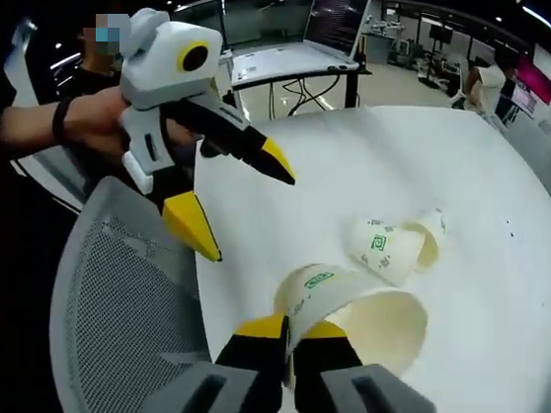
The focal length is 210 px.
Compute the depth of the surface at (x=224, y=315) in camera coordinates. Around 23.0 centimetres.
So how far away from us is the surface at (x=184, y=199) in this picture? It's about 12.1 centimetres away.
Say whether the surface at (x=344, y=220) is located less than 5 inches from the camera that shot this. No.
